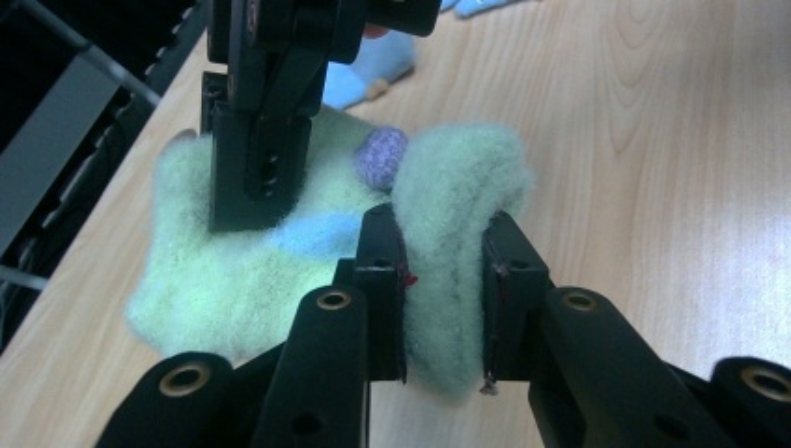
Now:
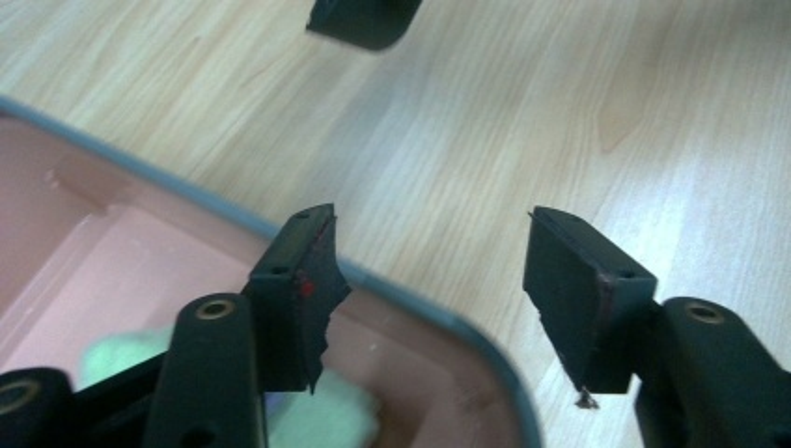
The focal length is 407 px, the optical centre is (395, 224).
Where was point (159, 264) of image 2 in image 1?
out of view
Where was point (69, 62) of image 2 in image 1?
[83, 347]
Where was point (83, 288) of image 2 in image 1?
out of view
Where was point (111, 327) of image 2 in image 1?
out of view
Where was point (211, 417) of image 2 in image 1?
on the gripper
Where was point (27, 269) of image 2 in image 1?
out of view
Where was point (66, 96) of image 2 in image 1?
[78, 385]
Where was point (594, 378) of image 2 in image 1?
on the gripper
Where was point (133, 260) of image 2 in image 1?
out of view
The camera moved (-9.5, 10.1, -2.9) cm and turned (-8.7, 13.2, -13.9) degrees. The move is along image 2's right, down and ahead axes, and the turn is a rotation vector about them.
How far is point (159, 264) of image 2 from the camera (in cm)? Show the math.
Match in image 1: out of view, so can't triangulate
Estimated depth: about 22.2 cm
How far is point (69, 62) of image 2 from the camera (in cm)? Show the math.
Match in image 1: (83, 347)
Lens distortion: small
Without the rotation = (83, 347) rotated by (8.7, -13.2, 13.9) degrees = (-110, 197)
Disparity in x = -110 - 69 = -179 px
Pixels from centre = -110 - 395 = -505 px
Depth = (focal length * move right - pixels from centre * move ahead) / disparity = (407 * (-9.5) - (-505) * (-2.9)) / (-179) = (-3866.5 - 1464.5) / (-179) = -5331 / (-179) = 29.8 cm
